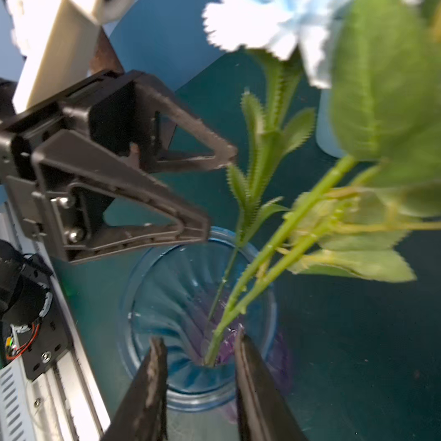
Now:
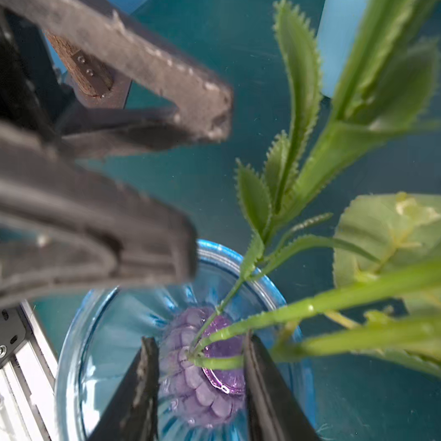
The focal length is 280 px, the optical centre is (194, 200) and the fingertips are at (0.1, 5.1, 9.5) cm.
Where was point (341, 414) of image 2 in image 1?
[345, 435]
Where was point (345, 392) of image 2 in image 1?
[349, 414]
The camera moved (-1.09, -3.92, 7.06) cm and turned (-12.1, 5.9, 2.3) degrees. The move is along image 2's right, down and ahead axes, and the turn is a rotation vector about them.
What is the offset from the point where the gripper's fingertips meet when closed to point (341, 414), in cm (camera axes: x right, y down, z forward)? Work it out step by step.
Same point in image 1: (345, 435)
Lens distortion: small
Without the rotation = (345, 435) rotated by (12.1, -5.9, -2.3) degrees = (300, 336)
Disparity in y = 336 - 414 = -78 px
Pixels from centre = 336 - 200 = 136 px
Depth = (focal length × move down - pixels from centre × move ahead) / disparity = (280 × (-3.92) - 136 × 7.06) / (-78) = (-1097.6 - 960.16) / (-78) = -2057.76 / (-78) = 26.4 cm
Right of the camera ≈ 13.9 cm
Down from the camera ≈ 19.0 cm
From the fingertips = (right, down, depth) - fingertips = (13.9, 19.0, 26.4) - (0.1, 5.1, 9.5) = (13.8, 13.9, 16.9) cm
Is that point where the fingertips would close? no
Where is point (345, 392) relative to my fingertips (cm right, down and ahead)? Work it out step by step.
Same point in image 1: (349, 414)
Lens distortion: small
Without the rotation = (349, 414) rotated by (12.1, -5.9, -2.3) degrees = (304, 321)
Disparity in y = 321 - 392 = -71 px
Pixels from centre = 321 - 200 = 121 px
Depth = (focal length × move down - pixels from centre × move ahead) / disparity = (280 × (-3.92) - 121 × 7.06) / (-71) = (-1097.6 - 854.26) / (-71) = -1951.86 / (-71) = 27.5 cm
Right of the camera ≈ 14.9 cm
Down from the camera ≈ 17.8 cm
From the fingertips = (right, down, depth) - fingertips = (14.9, 17.8, 27.5) - (0.1, 5.1, 9.5) = (14.8, 12.7, 18.0) cm
Is that point where the fingertips would close? no
